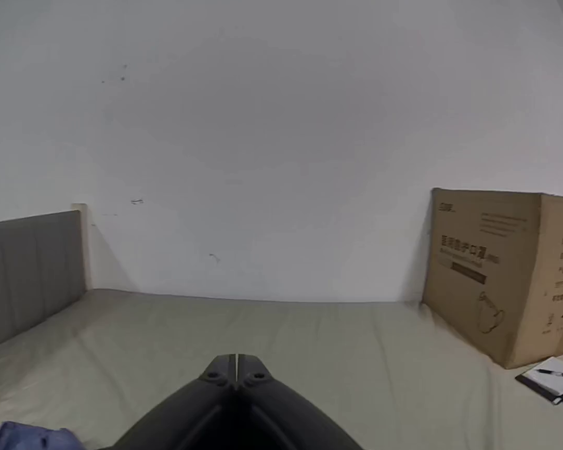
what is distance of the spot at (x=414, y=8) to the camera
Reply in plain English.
About 1.084 metres from the camera.
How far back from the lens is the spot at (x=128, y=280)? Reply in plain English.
It's 1.150 metres away.
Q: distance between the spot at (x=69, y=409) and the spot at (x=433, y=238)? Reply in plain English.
I get 1.362 metres.
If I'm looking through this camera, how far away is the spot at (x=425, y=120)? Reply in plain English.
About 1.152 metres.
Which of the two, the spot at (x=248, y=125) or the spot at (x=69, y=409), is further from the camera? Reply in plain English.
The spot at (x=248, y=125) is farther.
